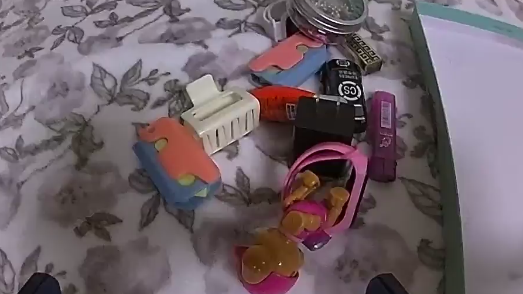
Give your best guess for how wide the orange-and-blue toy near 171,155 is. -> Best guess: 4.3cm.
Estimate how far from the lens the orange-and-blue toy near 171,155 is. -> Approximately 25.1cm.
